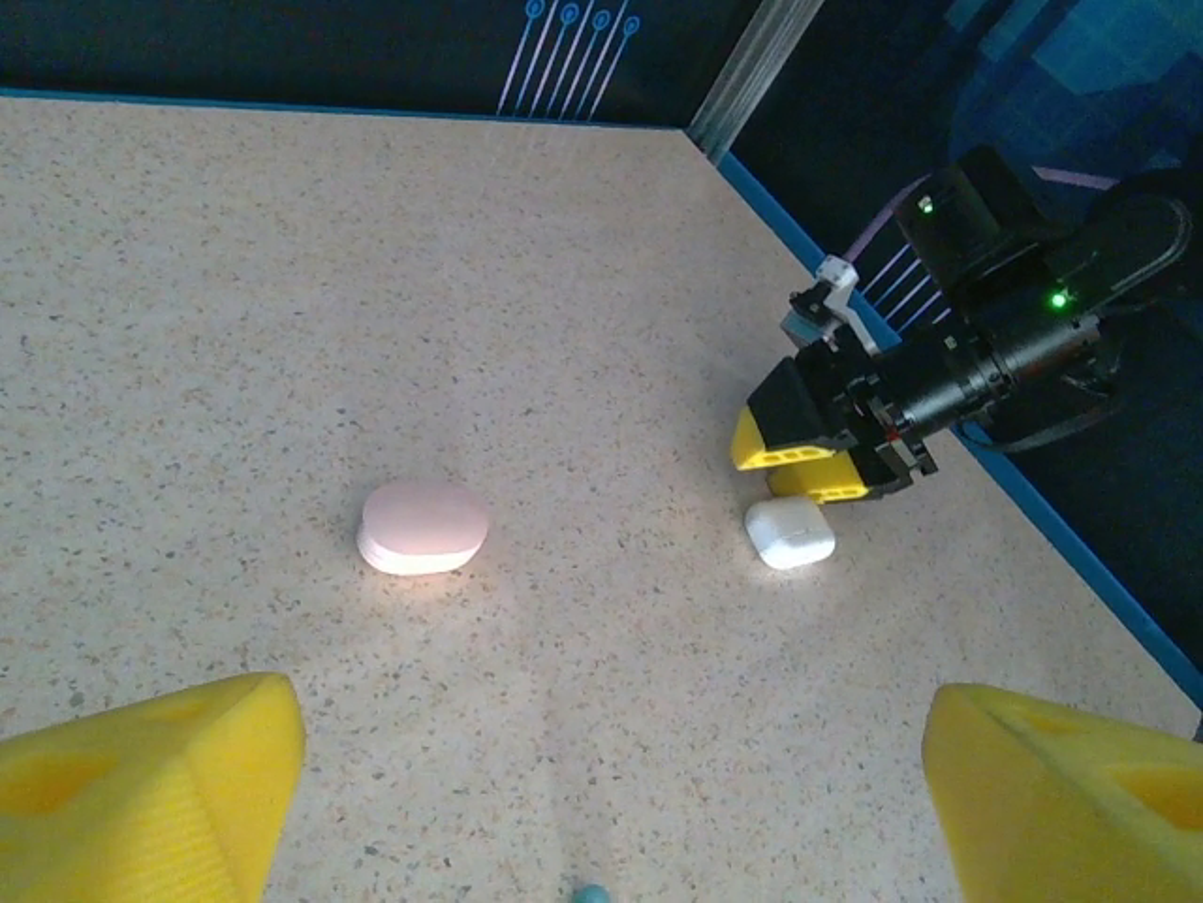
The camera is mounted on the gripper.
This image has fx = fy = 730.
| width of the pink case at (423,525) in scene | 58 millimetres. |
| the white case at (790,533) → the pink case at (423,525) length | 225 millimetres. |
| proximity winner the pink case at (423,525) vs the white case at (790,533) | The pink case. |
